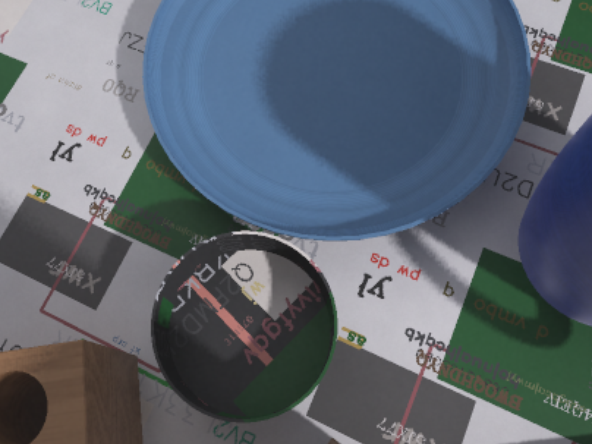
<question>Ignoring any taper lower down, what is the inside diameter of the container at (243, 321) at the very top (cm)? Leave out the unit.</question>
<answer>7.4</answer>
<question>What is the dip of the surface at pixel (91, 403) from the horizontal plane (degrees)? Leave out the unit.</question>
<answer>89</answer>
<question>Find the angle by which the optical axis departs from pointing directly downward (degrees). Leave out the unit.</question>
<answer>16</answer>
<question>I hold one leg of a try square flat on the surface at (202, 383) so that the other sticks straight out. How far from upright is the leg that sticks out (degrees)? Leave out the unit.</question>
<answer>0</answer>
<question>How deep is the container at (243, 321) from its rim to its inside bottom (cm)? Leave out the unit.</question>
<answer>2.6</answer>
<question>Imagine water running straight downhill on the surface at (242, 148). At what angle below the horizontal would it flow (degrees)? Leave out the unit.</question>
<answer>1</answer>
